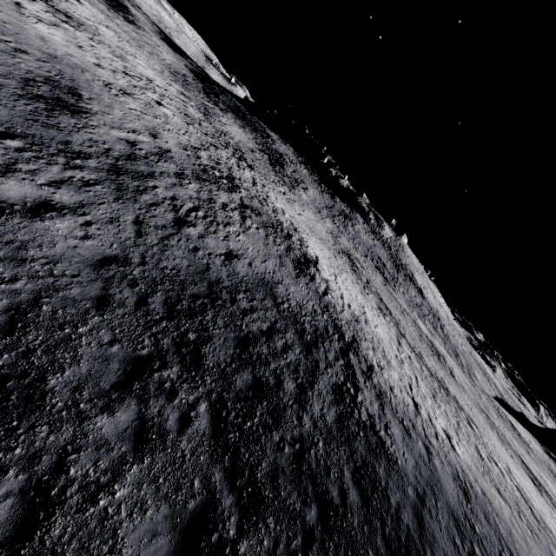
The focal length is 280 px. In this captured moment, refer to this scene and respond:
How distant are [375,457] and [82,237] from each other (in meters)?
14.0

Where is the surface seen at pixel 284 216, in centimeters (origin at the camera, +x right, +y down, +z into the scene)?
(70, -662, 3006)

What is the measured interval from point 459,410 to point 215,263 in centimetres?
2798

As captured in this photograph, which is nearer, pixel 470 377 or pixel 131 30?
pixel 131 30

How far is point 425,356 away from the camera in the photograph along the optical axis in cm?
3491

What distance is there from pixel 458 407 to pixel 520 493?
7300 mm

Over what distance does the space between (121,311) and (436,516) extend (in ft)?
47.2

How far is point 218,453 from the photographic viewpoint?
7.67m

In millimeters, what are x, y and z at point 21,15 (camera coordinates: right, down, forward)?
(-15092, -15450, 16344)

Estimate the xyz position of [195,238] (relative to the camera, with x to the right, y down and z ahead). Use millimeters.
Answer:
(-4141, -1994, 14023)

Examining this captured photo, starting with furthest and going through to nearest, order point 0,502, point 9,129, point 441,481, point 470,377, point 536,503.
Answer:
point 470,377
point 536,503
point 441,481
point 9,129
point 0,502

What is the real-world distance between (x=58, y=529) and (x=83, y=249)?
7456 mm

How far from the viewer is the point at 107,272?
9367mm

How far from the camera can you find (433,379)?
93.8 ft

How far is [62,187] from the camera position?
10.5 metres

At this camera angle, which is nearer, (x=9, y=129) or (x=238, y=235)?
(x=9, y=129)

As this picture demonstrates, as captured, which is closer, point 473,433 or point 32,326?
point 32,326

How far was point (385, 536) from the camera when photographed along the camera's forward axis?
29.5 feet

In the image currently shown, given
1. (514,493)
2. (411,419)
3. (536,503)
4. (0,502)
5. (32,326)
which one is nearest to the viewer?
(0,502)

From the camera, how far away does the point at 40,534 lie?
4.87 metres

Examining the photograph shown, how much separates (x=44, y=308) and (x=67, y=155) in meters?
7.96

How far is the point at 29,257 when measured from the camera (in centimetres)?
802

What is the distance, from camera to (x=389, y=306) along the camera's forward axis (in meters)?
41.7
